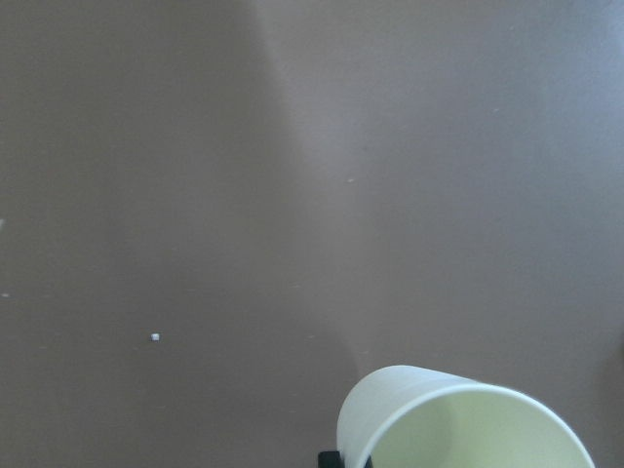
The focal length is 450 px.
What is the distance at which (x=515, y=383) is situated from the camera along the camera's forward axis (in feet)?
0.865

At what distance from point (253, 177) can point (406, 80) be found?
0.123 meters

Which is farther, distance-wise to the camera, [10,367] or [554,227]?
[554,227]

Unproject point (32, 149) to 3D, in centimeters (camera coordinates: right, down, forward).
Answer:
(-15.2, -4.7, 24.6)

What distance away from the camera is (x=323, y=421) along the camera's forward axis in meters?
0.239

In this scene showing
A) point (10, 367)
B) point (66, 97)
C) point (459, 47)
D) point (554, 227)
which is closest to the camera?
point (10, 367)

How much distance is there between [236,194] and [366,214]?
77 millimetres

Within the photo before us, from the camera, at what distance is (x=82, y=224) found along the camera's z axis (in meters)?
0.241

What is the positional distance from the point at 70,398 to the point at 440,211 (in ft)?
0.745

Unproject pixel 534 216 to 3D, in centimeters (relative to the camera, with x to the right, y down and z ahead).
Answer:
(14.3, -1.3, 29.2)

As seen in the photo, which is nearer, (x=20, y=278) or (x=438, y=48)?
(x=20, y=278)

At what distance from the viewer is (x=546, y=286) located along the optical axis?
282mm

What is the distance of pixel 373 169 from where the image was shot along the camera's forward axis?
28.0cm

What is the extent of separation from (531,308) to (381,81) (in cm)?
17.1

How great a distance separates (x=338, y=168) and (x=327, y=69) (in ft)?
0.221

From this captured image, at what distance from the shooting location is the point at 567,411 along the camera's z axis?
0.266 meters

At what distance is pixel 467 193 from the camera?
288 millimetres

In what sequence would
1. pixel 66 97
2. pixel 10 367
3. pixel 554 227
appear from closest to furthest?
pixel 10 367, pixel 66 97, pixel 554 227

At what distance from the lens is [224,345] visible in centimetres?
23.9

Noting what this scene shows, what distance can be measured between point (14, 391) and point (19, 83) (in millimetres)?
166

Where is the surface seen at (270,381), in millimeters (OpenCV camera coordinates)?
(-22, 77, 239)

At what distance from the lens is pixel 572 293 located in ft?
0.933

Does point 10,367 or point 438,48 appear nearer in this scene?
point 10,367
